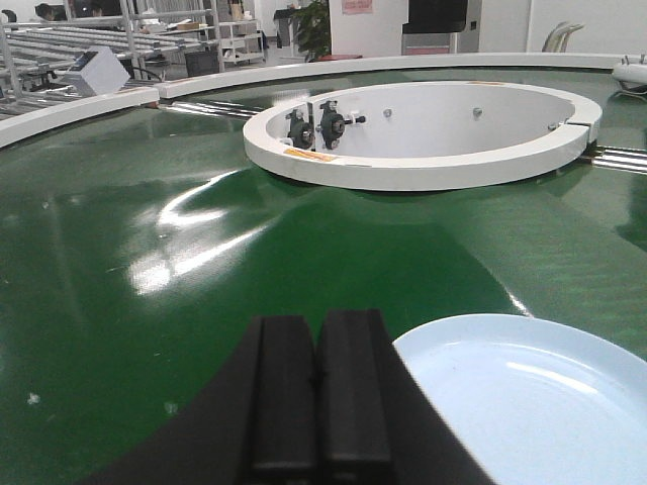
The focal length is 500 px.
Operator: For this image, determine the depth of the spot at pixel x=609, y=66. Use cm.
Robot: 133.7 cm
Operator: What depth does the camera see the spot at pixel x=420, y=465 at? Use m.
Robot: 0.071 m
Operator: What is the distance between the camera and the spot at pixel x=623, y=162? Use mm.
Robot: 686 mm
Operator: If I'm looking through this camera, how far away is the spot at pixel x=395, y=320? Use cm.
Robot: 39.0 cm
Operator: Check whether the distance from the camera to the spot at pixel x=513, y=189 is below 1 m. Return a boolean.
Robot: true
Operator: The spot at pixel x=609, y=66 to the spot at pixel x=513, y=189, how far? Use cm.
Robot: 97.5 cm
